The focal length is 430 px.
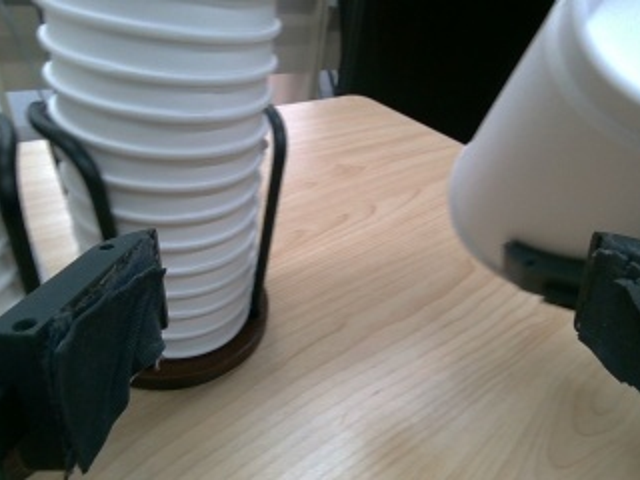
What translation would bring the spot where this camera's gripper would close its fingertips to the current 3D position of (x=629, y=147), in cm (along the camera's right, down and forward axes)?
(7.4, -3.2, 0.6)

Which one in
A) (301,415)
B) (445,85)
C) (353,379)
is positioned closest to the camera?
(301,415)

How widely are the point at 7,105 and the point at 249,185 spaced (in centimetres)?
153.5

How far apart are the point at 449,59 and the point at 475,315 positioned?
119.7 cm

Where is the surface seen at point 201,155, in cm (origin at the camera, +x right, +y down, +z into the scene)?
(-4.4, -3.2, 16.1)

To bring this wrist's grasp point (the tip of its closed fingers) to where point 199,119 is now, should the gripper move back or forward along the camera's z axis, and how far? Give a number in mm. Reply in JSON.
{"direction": "forward", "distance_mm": 41}

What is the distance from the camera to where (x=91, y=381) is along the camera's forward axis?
0.07 metres

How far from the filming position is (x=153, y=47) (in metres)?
0.14

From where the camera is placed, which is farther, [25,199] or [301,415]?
[25,199]

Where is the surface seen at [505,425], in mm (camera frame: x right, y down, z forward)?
(99, 99, 229)

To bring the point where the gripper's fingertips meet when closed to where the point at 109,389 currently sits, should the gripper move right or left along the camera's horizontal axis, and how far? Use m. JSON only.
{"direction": "left", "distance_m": 0.047}

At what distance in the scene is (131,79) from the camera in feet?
0.46

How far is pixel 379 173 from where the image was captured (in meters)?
0.46

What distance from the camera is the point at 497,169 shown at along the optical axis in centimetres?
15.8

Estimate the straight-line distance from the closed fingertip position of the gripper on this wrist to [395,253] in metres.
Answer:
0.23

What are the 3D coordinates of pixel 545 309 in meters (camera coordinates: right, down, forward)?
(0.162, 0.050, 0.309)

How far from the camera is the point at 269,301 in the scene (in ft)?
0.93

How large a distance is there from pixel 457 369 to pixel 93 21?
242 millimetres

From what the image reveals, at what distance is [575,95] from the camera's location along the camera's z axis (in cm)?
12.1

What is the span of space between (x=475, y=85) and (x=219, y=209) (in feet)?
4.13

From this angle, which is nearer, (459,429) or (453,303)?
(459,429)

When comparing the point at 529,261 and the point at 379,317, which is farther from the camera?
the point at 379,317

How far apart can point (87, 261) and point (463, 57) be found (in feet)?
4.52

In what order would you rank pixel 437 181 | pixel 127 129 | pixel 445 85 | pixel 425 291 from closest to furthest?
pixel 127 129 < pixel 425 291 < pixel 437 181 < pixel 445 85

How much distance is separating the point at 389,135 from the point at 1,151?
0.46 m

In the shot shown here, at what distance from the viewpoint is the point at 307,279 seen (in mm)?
304

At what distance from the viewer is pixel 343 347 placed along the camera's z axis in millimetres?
259
